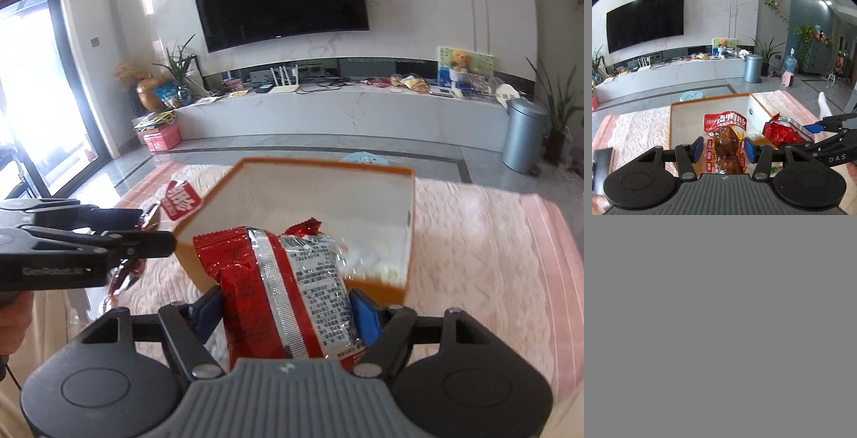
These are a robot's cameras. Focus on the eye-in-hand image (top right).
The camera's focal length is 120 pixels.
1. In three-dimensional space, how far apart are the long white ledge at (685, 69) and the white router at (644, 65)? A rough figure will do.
64 centimetres
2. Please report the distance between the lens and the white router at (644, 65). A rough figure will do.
About 141 centimetres.
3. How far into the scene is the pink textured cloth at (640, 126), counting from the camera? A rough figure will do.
43 centimetres from the camera.
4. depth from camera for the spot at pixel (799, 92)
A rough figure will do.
167 centimetres from the camera.
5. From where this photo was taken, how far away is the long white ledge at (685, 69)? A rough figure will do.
153 centimetres.
